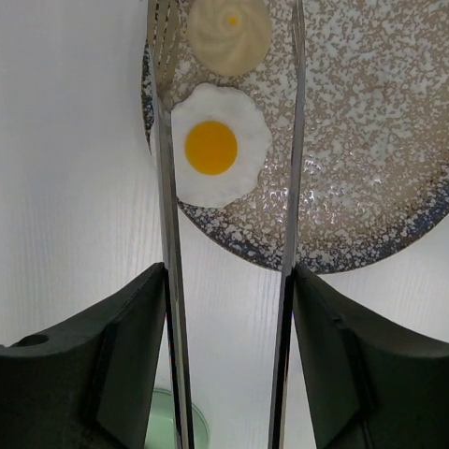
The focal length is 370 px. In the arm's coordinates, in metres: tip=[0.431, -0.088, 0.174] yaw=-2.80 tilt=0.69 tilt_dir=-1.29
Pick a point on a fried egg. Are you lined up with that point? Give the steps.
Fried egg: at (221, 133)
Going straight down, the gripper lands at: (224, 221)
Offset right in the image ≈ -0.003 m
Offset up in the image ≈ 0.067 m
Image right, in the arm's axes = (cos(yaw), sin(yaw)) = (cos(-2.80), sin(-2.80)) = (-0.942, -0.335)
Image up, in the arm's axes = (-sin(yaw), cos(yaw)) = (0.335, -0.942)
Move = offset right · image right + offset up · image up = -0.003 · (-0.942, -0.335) + 0.067 · (0.335, -0.942) = (0.025, -0.062) m
Target = tip + move = (0.431, -0.088) + (0.025, -0.062) = (0.456, -0.150) m
Distance to move = √(0.025² + (-0.062)²) = 0.067 m
Lined up (within 0.02 m)? 0.067 ≥ 0.02, so no
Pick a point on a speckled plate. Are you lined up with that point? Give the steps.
Speckled plate: at (408, 74)
Going straight down, the gripper lands at: (224, 221)
Offset right in the image ≈ 0.140 m
Offset up in the image ≈ 0.115 m
Image right, in the arm's axes = (cos(yaw), sin(yaw)) = (cos(-2.80), sin(-2.80)) = (-0.942, -0.335)
Image up, in the arm's axes = (-sin(yaw), cos(yaw)) = (0.335, -0.942)
Move = offset right · image right + offset up · image up = 0.140 · (-0.942, -0.335) + 0.115 · (0.335, -0.942) = (-0.093, -0.155) m
Target = tip + move = (0.431, -0.088) + (-0.093, -0.155) = (0.338, -0.243) m
Distance to move = √((-0.093)² + (-0.155)²) = 0.181 m
Lined up (within 0.02 m)? 0.181 ≥ 0.02, so no
